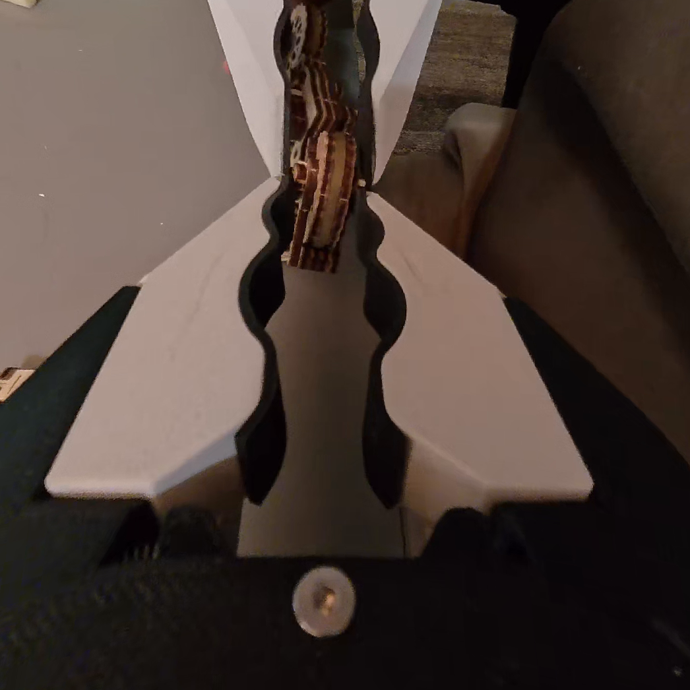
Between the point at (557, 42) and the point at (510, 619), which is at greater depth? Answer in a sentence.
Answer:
Depth comparison of the point at (557, 42) and the point at (510, 619): the farther is the point at (557, 42).
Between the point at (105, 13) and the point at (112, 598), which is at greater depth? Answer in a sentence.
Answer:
Depth comparison of the point at (105, 13) and the point at (112, 598): the farther is the point at (105, 13).
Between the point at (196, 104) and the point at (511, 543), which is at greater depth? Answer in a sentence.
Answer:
Depth comparison of the point at (196, 104) and the point at (511, 543): the farther is the point at (196, 104).
